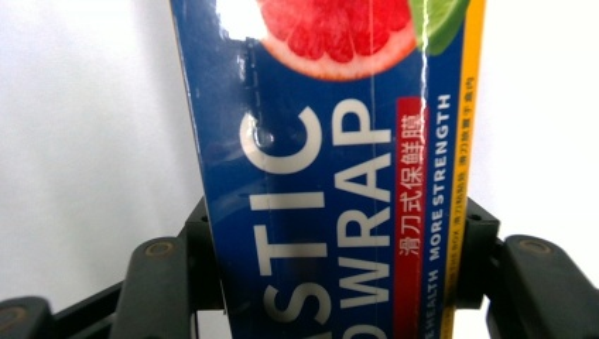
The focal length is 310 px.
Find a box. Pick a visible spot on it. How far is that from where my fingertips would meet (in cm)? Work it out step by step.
Where the fingertips would meet: pixel (323, 187), depth ≈ 11.2 cm
Box: pixel (331, 84), depth ≈ 5.6 cm
Forward = object depth − fingertip depth = 5.6 − 11.2 = -5.6 cm
Right of the fingertips ≈ -0.3 cm
Down from the fingertips ≈ -2.2 cm
Distance = √(forward² + right² + down²) = √((-5.6)² + (-0.3)² + (-2.2)²) = 6.0 cm
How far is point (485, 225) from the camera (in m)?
0.073
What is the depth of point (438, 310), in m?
0.072
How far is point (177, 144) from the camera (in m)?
0.129
